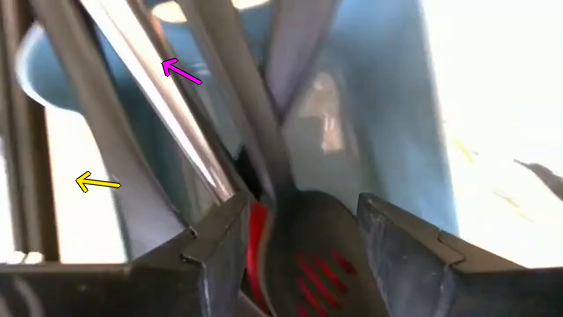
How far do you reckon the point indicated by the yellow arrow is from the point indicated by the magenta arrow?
137 mm

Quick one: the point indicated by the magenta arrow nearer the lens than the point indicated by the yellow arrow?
yes

